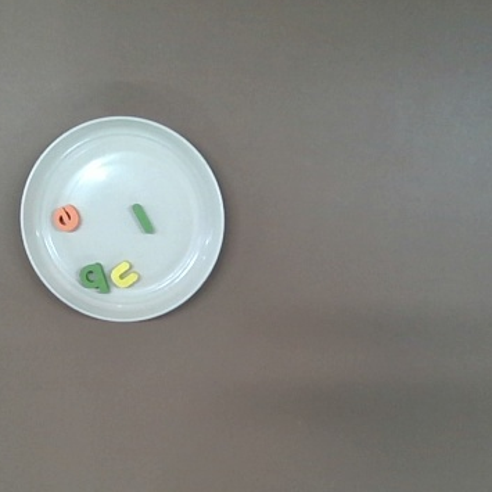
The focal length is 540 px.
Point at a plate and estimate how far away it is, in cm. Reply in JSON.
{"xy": [122, 203], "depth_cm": 53.9}
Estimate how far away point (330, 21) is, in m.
0.503
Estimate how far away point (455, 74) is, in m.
0.513
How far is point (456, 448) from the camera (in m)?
0.603
